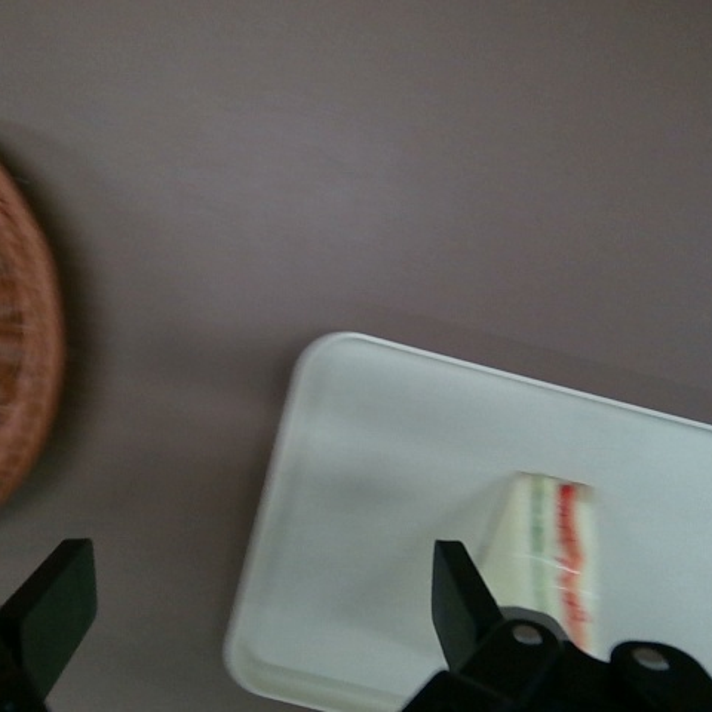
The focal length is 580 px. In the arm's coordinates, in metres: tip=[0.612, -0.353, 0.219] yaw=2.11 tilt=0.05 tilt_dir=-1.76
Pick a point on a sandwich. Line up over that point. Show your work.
Sandwich: pixel (552, 556)
Going straight down, the gripper lands at: (303, 401)
Gap right in the picture ≈ 0.140 m
Gap up in the picture ≈ -0.077 m
Picture right, in the arm's axes = (cos(yaw), sin(yaw)) = (cos(2.11), sin(2.11)) = (-0.513, 0.858)
Picture up, in the arm's axes = (-sin(yaw), cos(yaw)) = (-0.858, -0.513)
Move = gap right * picture right + gap up * picture up = 0.140 * (-0.513, 0.858) + (-0.077) * (-0.858, -0.513) = (-0.006, 0.160) m
Goal = tip + move = (0.612, -0.353) + (-0.006, 0.160) = (0.606, -0.193) m
Length of the move = sqrt((-0.006)^2 + 0.160^2) = 0.160 m
Lined up to begin with (within 0.02 m)? 0.160 >= 0.02, so no
